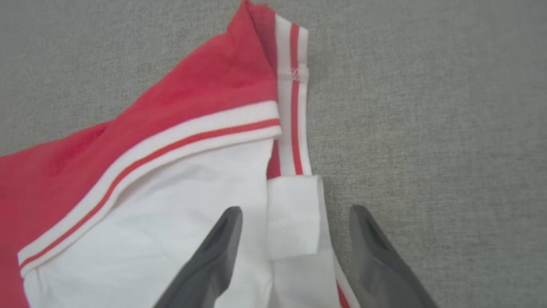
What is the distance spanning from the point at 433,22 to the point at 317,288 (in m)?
0.131

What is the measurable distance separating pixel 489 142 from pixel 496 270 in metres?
0.051

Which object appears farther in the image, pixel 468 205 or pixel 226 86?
pixel 226 86

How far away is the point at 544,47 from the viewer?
0.347ft

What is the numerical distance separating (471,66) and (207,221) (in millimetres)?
135

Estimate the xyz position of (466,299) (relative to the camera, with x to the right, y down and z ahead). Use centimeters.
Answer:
(7.7, 5.7, 9.3)

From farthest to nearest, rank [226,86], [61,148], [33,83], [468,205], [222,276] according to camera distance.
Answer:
[33,83] → [61,148] → [226,86] → [468,205] → [222,276]

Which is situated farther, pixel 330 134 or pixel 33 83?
pixel 33 83

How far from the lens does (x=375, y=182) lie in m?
0.114

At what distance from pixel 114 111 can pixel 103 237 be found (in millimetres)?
85

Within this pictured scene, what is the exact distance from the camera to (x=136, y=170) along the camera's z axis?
4.81 inches

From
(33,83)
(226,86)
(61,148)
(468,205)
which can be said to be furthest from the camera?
(33,83)

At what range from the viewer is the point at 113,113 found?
0.582ft

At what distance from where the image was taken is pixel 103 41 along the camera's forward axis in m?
0.205

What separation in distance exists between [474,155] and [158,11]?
0.671ft

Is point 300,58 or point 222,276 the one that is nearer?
point 222,276

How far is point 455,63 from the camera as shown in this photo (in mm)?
116

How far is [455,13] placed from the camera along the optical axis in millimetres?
122

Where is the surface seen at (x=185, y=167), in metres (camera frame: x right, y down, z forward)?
(-0.039, 0.006, 0.122)

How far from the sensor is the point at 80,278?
13.1 cm

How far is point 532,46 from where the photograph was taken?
0.107m

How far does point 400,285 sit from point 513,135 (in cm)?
8.6

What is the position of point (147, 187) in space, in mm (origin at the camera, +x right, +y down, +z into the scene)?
(-59, 16, 127)
